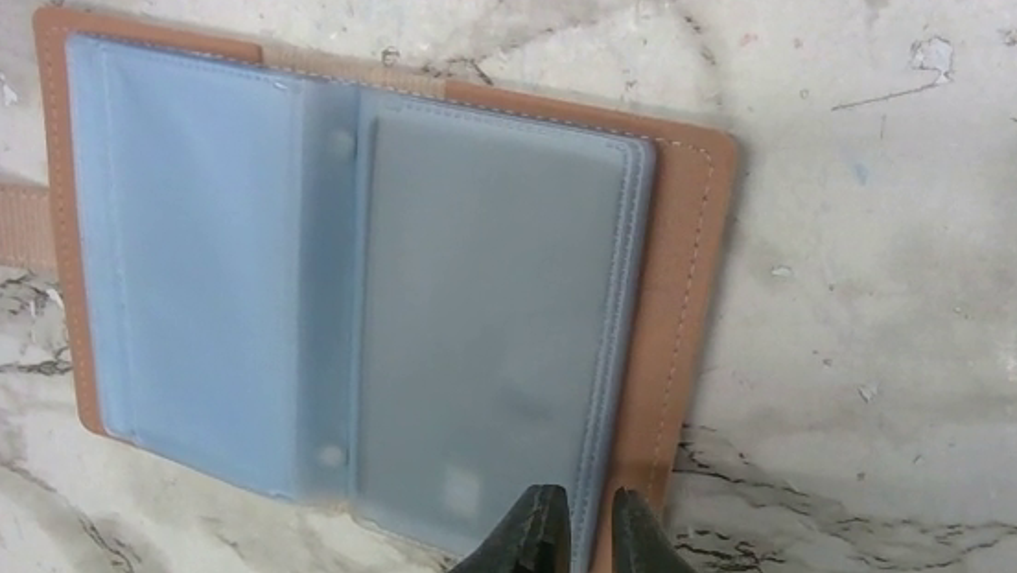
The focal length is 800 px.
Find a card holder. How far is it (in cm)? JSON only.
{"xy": [360, 244], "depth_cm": 16.8}
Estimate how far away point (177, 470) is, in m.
0.214
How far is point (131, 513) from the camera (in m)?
0.224
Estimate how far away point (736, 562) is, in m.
0.172
